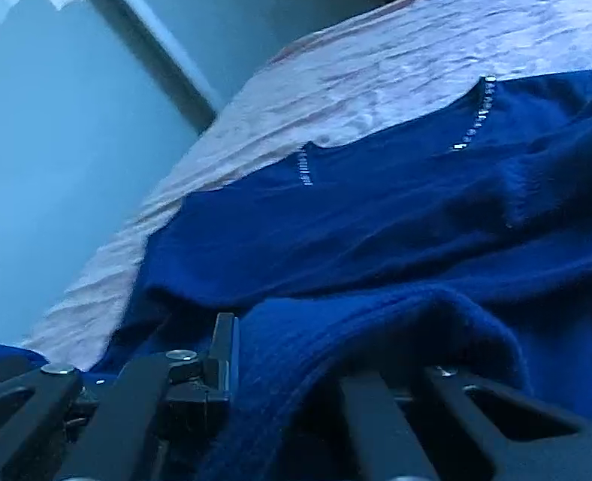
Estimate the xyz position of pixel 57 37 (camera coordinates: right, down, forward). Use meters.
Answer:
(-0.451, -0.382, 0.953)

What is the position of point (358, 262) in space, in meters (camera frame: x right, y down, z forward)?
(0.034, 0.012, 0.303)

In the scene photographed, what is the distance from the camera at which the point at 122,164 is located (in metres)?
1.039

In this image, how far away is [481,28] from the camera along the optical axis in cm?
47.9

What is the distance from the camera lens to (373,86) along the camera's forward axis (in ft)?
1.758

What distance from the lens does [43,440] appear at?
0.228 ft

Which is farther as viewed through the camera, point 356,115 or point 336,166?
point 356,115

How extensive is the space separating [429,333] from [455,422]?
2.9 centimetres

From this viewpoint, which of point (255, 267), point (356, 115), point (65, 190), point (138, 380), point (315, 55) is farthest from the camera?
point (65, 190)

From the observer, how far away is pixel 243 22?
123.3cm

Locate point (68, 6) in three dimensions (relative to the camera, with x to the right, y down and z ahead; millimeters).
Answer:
(-442, -455, 970)

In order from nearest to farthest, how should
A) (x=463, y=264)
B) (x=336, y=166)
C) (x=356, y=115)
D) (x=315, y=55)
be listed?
(x=463, y=264), (x=336, y=166), (x=356, y=115), (x=315, y=55)

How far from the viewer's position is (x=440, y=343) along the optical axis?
4.09 inches

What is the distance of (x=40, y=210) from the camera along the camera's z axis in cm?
92.2

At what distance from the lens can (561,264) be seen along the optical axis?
8.21 inches

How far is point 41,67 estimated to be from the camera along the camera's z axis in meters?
0.930

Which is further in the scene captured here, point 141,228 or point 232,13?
point 232,13

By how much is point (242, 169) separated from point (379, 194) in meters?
0.232

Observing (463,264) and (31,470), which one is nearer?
(31,470)

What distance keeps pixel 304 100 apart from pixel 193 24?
631 mm

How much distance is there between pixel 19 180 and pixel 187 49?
454mm

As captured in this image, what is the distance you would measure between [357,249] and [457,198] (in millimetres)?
62

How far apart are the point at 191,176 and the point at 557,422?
24.54 inches
